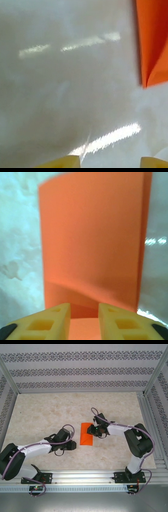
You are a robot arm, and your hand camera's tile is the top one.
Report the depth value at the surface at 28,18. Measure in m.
approx. 0.107 m
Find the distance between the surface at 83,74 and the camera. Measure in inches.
approx. 4.7 in
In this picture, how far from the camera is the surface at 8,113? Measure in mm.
approx. 108 mm
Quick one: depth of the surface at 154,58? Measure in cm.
approx. 13.4 cm
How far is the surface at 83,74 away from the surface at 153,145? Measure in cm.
approx. 6.3 cm
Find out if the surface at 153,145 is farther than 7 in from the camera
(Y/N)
N
